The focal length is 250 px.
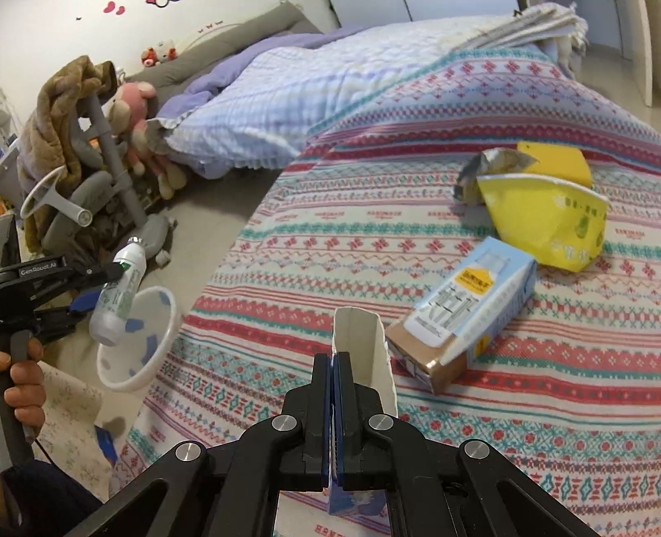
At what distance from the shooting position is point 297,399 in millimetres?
91

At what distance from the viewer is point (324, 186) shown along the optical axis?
0.399 meters

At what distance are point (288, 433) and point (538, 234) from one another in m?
0.232

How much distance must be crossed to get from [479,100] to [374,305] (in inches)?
11.41

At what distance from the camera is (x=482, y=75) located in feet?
0.830

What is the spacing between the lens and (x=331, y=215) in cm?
35.3

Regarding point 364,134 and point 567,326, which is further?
point 364,134

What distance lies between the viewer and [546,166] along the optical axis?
0.742 feet

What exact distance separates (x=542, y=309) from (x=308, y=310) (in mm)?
214

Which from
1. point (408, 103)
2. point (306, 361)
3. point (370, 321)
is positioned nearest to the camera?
point (370, 321)

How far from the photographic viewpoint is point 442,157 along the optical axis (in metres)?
0.340

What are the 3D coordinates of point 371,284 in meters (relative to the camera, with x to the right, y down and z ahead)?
(0.042, 0.009, 0.265)

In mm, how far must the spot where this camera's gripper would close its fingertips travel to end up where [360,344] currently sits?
26

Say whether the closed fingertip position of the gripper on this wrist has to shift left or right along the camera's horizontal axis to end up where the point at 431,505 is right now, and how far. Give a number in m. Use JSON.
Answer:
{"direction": "right", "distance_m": 0.021}

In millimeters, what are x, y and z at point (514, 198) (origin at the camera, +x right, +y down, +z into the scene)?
(157, -64, 194)

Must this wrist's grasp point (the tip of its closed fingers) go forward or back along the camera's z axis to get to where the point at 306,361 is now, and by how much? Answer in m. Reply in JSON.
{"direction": "forward", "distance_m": 0.106}

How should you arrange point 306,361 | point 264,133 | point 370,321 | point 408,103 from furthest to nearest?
1. point 264,133
2. point 408,103
3. point 306,361
4. point 370,321

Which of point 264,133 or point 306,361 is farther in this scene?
point 264,133

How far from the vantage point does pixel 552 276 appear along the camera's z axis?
20.1 centimetres

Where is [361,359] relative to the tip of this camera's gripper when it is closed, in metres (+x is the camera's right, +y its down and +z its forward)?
(0.018, 0.009, 0.020)

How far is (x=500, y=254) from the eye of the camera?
190mm

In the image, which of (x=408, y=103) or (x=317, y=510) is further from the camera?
(x=408, y=103)

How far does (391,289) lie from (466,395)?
116 millimetres

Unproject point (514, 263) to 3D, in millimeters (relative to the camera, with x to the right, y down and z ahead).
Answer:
(141, -9, 181)

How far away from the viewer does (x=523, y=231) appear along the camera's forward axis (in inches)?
7.67

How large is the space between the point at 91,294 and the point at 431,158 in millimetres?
440

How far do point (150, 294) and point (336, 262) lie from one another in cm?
34.8
